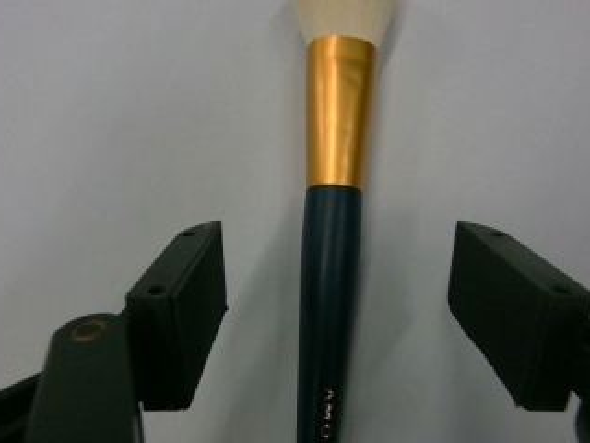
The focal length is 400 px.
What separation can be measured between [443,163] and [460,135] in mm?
11

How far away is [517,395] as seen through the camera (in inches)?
2.77

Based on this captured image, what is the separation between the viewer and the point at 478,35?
134 mm

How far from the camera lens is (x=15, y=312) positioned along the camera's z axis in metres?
0.132

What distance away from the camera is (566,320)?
64mm

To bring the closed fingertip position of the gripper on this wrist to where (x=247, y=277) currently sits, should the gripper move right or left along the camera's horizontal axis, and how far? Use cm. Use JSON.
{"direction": "left", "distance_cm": 2.8}

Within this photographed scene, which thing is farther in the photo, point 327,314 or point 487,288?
point 327,314

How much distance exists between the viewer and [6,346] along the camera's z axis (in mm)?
130

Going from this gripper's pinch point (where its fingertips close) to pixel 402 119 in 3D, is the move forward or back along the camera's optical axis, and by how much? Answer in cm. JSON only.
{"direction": "forward", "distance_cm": 1.9}

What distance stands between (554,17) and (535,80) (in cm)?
2.4

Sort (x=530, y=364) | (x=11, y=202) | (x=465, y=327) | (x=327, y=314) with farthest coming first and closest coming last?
(x=11, y=202), (x=327, y=314), (x=465, y=327), (x=530, y=364)

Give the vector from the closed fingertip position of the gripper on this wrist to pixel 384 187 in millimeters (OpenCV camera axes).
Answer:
(16, -18, 15)

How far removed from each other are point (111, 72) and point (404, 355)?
0.458 ft

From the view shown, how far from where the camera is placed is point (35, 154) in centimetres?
14.4

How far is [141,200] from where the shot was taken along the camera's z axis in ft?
0.446

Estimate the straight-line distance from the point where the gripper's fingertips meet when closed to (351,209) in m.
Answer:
0.013

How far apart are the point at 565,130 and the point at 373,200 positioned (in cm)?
6.6

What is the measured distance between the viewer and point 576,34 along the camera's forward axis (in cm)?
13.1

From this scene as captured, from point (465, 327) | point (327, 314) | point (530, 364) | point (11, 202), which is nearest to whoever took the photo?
point (530, 364)

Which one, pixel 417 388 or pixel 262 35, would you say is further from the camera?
pixel 262 35

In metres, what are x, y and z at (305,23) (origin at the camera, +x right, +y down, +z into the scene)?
(0.003, -0.065, 0.130)

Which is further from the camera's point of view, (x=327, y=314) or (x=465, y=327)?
(x=327, y=314)

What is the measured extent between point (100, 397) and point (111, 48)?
0.137 m

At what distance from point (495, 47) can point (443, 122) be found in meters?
0.033

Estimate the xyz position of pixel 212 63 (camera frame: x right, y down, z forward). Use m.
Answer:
(-0.029, -0.056, 0.143)

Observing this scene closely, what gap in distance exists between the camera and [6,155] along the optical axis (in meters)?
0.145

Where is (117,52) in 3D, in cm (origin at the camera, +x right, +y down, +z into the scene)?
(-6.5, -6.2, 14.8)
